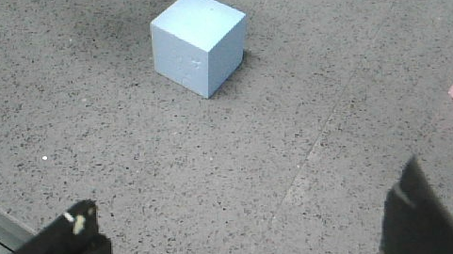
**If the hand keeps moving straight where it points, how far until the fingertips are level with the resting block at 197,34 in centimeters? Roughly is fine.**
28

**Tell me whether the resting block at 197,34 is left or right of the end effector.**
left

